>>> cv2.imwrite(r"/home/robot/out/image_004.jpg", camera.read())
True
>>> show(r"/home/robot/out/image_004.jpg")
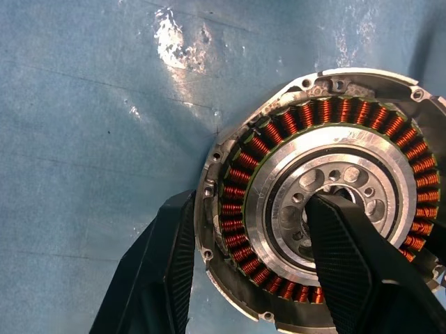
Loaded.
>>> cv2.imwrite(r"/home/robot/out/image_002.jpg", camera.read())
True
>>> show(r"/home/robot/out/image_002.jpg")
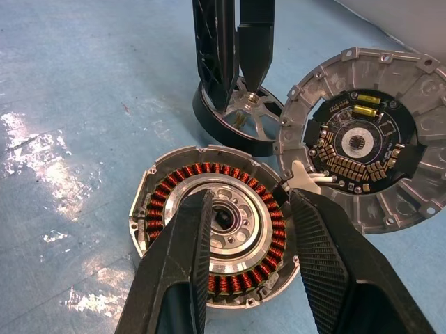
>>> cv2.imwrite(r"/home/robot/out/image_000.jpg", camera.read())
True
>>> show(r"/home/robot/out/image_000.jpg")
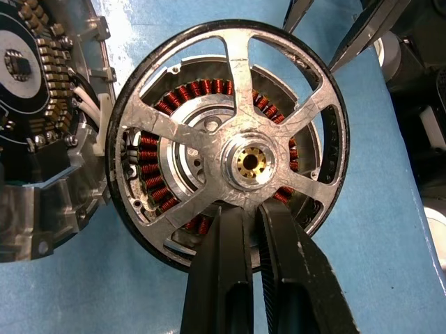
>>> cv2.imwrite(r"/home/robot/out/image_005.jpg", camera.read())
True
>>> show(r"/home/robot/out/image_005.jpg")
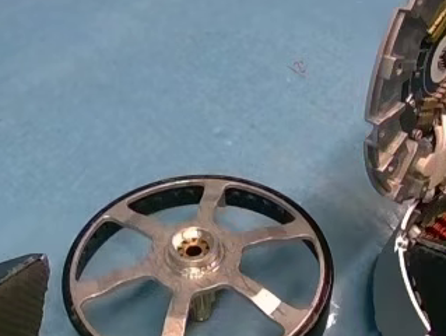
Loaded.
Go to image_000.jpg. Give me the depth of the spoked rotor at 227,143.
9 centimeters.
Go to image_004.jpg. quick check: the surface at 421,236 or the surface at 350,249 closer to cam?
The surface at 350,249.
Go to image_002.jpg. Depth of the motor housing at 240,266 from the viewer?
14 centimeters.
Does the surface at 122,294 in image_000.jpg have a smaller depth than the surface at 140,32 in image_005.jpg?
Yes.
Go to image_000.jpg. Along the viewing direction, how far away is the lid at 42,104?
8 centimeters.
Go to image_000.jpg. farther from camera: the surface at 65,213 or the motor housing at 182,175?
The motor housing at 182,175.
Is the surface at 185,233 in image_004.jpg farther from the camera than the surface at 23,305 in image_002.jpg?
No.
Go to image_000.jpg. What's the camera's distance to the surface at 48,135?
8 centimeters.
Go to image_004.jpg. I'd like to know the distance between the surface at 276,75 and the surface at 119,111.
7 centimeters.
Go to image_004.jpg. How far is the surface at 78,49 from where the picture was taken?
10 centimeters.
